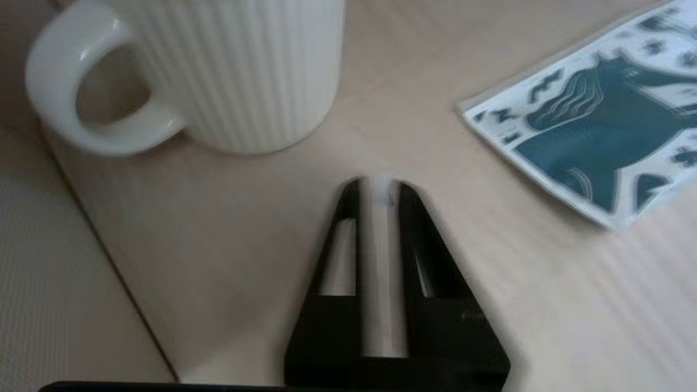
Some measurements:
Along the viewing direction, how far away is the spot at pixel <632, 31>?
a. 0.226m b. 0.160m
a
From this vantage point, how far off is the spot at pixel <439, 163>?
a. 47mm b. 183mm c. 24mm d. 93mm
b
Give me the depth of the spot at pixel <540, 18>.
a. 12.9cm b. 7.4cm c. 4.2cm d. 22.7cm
d
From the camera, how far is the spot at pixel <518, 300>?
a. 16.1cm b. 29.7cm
a
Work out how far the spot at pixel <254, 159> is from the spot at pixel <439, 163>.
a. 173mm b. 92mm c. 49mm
b
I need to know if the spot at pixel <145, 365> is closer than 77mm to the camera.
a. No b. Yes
a
